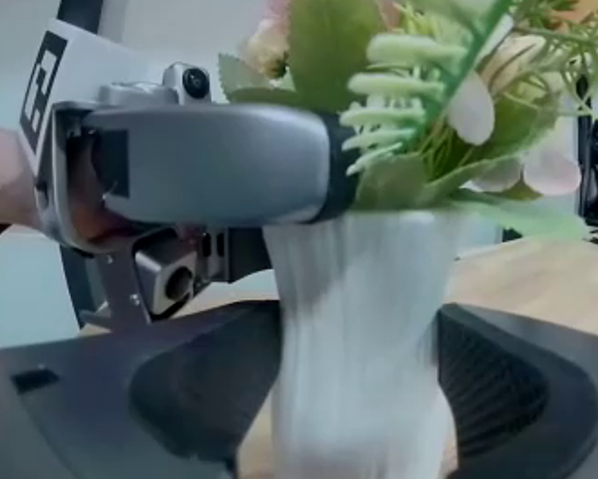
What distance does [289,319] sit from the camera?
98 millimetres

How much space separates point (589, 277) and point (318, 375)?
2.173ft

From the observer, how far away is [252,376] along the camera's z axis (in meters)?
0.10

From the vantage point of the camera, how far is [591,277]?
0.39 meters

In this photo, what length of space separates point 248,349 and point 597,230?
3.635ft

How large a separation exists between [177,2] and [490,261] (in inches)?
46.42

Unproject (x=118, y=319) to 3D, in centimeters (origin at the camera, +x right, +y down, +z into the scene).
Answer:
(-9.1, 4.3, 13.4)

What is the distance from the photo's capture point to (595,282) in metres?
0.37

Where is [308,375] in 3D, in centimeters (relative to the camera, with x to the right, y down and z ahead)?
(0.2, 5.0, 10.1)

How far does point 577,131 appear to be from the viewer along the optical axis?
113.3cm

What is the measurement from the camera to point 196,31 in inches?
27.10

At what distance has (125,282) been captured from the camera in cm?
12.6

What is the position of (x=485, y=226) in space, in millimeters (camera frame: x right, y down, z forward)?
(884, -25, 1127)

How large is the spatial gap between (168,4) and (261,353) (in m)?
1.02

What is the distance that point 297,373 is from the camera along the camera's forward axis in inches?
4.05

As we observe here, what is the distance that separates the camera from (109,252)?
0.393ft
